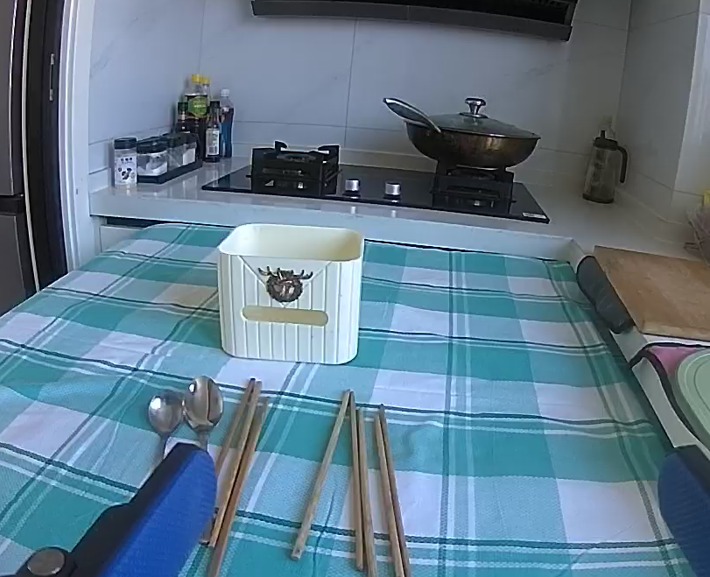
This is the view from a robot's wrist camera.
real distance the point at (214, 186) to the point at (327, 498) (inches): 35
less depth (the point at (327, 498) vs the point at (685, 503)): point at (685, 503)
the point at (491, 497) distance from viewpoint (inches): 16
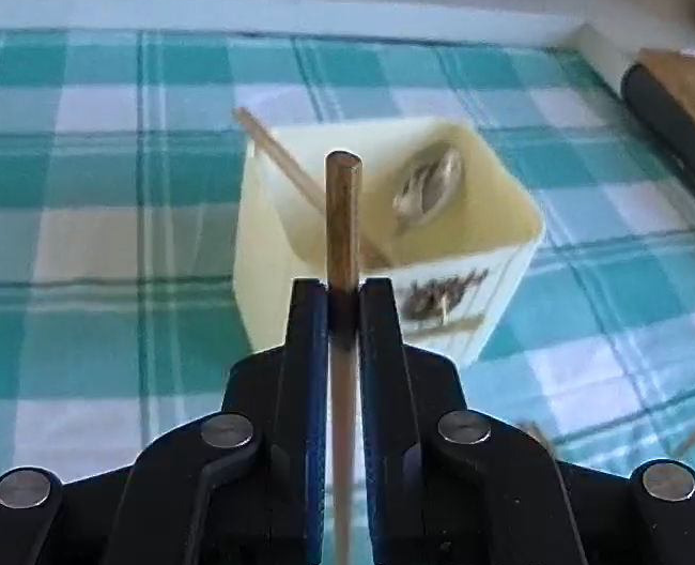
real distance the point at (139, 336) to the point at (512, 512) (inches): 15
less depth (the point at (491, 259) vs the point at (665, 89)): point at (491, 259)
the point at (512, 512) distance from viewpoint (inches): 3
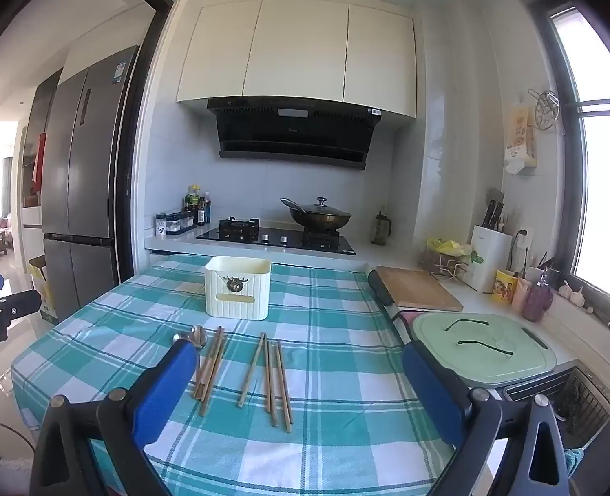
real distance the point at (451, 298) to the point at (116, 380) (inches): 34
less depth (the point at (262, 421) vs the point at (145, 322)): point at (262, 421)
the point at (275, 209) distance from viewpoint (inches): 62
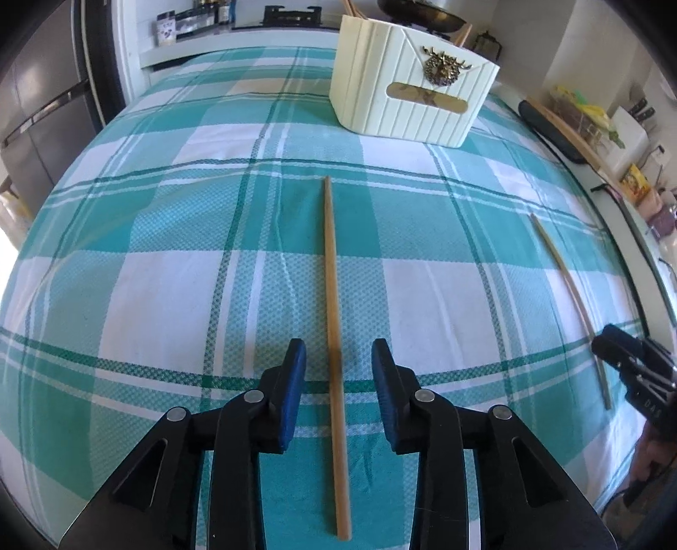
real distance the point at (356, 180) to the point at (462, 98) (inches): 6
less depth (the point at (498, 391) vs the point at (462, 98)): point at (498, 391)
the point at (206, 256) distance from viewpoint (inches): 6
